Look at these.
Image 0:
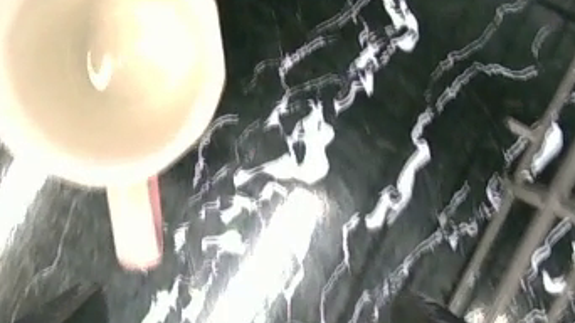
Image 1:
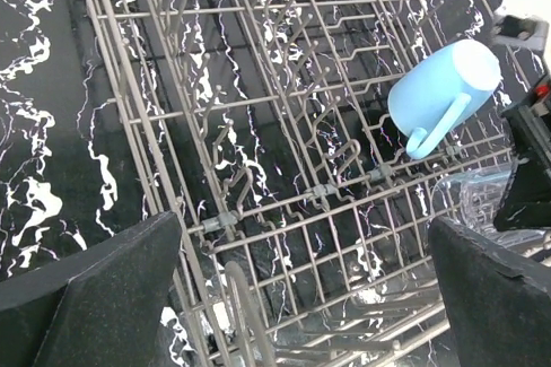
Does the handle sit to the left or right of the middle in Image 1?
Right
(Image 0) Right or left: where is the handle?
Left
